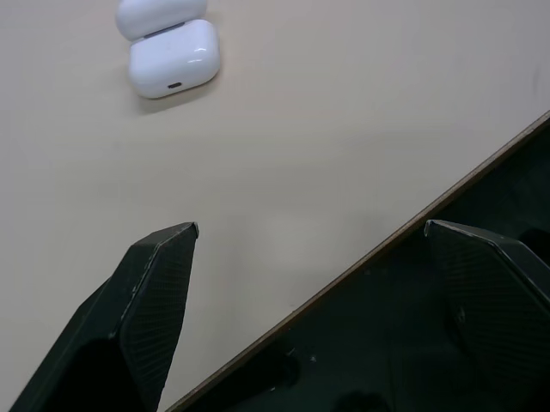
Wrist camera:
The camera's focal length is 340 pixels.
camera depth of pixel x=224, y=41:
7.8 inches
distance pixel x=137, y=52 to pixel x=224, y=41:
2.0 inches
pixel x=454, y=240 distance from lens:
3.4 inches
camera depth of pixel x=335, y=227:
5.6 inches
closer one (pixel x=104, y=305, pixel x=137, y=52):
pixel x=104, y=305
estimated 3D distance, pixel x=454, y=240 to pixel x=220, y=366:
3.7 inches
pixel x=335, y=227 → pixel x=104, y=305 length:
3.9 inches
sensor-to-pixel x=220, y=366 distance:
5.0 inches
